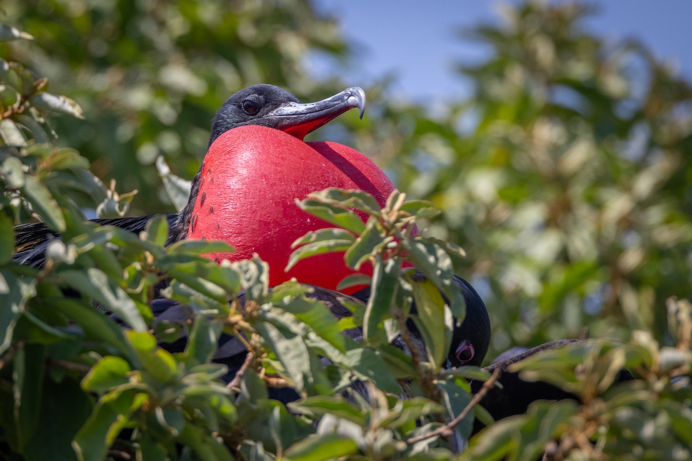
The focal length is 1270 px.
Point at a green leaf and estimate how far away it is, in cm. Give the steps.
Position in the image: (28, 389)
Opposite edges: (23, 447), (30, 343)
Apparent size = √((30 − 23)² + (447 − 343)²) = 104 px
Real size ≈ 10.5 cm
Distance = focal length × real size / apparent size = 1270 × 10.5 / 104 = 128.2 cm
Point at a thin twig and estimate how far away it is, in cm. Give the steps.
Position in the image: (461, 415)
Opposite edges: (409, 444), (501, 371)
Apparent size = √((501 − 409)² + (444 − 371)²) = 117 px
Real size ≈ 12.0 cm
Distance = focal length × real size / apparent size = 1270 × 12.0 / 117 = 130.3 cm
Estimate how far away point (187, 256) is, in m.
1.30
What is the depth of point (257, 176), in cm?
169.0
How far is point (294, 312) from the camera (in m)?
1.30
